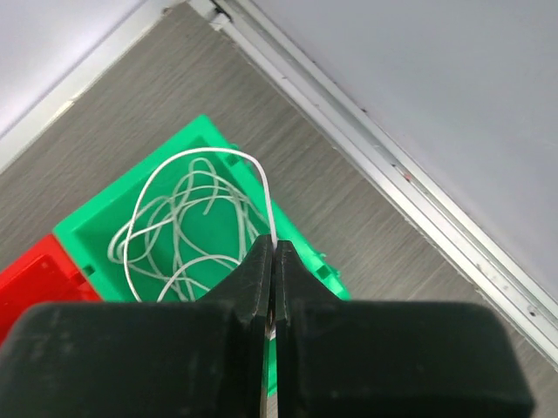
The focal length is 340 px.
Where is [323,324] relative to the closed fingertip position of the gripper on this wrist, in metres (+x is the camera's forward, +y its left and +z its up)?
(-0.116, -0.007, 0.007)

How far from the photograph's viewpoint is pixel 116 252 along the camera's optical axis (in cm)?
22.7

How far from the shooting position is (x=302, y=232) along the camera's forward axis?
0.934 ft

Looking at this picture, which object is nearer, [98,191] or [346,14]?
[346,14]

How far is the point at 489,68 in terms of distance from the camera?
0.169 metres

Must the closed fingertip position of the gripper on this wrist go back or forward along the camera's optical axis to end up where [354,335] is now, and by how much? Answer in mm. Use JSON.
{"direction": "back", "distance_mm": 117}

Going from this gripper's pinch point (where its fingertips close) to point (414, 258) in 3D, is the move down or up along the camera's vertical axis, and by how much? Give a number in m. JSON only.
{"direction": "down", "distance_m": 0.023}

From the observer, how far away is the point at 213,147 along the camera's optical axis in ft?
0.689

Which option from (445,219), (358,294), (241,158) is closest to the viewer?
(241,158)

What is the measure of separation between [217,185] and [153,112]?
0.291ft

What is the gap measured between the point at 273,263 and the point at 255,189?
101 millimetres

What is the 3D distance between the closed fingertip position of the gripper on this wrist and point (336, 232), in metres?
0.144

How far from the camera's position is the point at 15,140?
303 millimetres

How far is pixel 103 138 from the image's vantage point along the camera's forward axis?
0.293 m

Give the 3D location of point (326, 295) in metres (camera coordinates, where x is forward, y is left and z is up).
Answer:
(0.086, -0.012, -0.022)

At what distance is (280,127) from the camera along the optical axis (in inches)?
11.42

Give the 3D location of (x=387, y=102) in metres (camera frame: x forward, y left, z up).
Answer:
(0.273, -0.086, 0.085)

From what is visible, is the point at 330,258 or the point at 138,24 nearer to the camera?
the point at 330,258

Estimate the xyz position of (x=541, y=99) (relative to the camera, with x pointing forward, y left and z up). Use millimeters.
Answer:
(160, -124, 51)

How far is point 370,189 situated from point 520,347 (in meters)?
0.178

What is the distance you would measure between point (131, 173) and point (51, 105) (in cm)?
16.3

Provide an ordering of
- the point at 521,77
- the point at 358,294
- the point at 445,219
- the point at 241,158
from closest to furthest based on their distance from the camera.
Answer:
the point at 521,77
the point at 241,158
the point at 358,294
the point at 445,219

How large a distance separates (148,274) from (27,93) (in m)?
0.196

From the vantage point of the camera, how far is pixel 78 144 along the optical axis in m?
0.294

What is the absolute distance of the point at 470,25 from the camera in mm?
159

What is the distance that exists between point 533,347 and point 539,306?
0.114ft

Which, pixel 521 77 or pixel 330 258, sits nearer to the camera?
pixel 521 77
